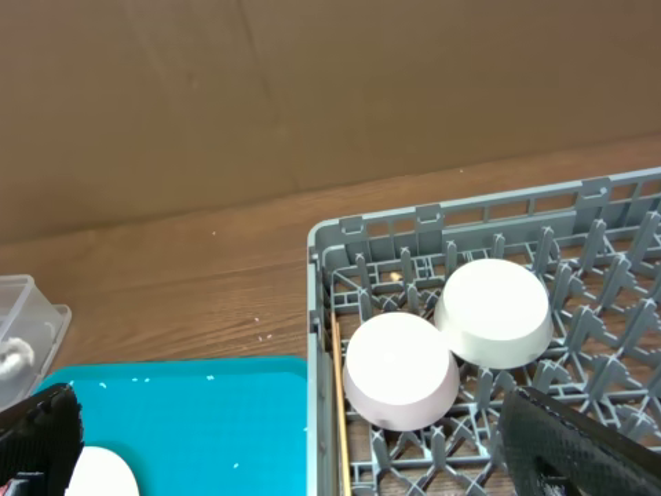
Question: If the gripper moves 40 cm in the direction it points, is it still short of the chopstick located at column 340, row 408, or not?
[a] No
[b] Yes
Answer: a

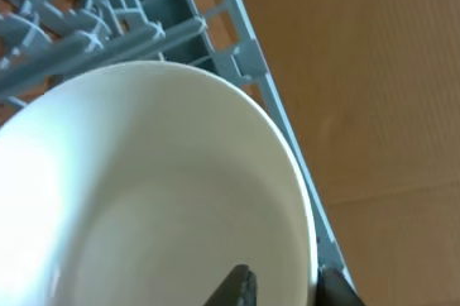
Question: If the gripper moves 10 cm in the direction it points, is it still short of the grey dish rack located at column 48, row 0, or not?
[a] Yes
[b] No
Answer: a

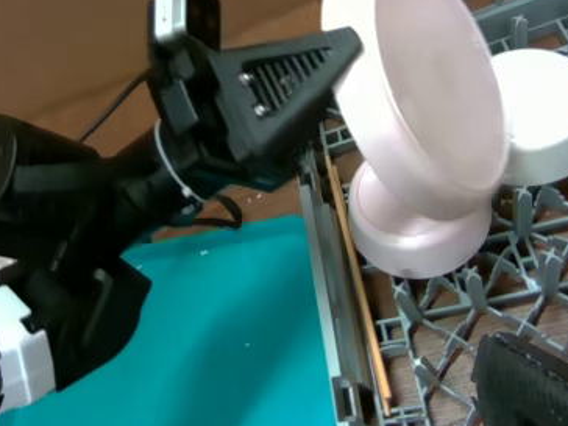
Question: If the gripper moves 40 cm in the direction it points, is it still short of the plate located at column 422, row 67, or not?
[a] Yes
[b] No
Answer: b

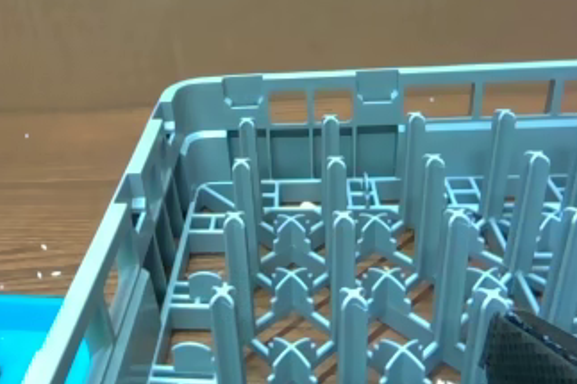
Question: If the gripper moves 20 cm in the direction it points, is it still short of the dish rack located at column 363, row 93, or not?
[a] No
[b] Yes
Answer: b

